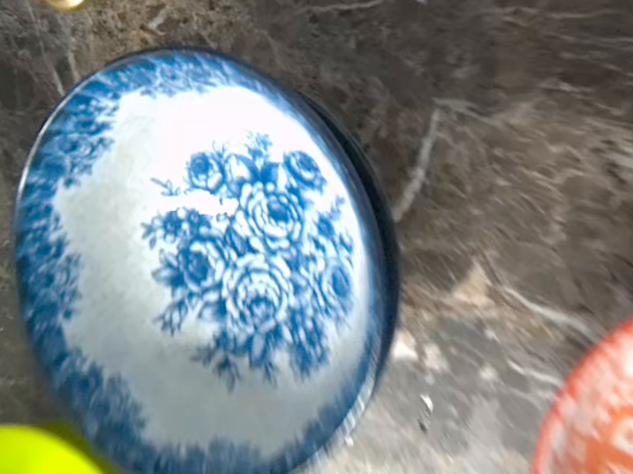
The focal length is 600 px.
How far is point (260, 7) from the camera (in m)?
0.235
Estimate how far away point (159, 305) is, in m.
0.211
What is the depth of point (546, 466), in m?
0.159
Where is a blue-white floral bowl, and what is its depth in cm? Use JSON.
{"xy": [207, 260], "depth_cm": 21.3}
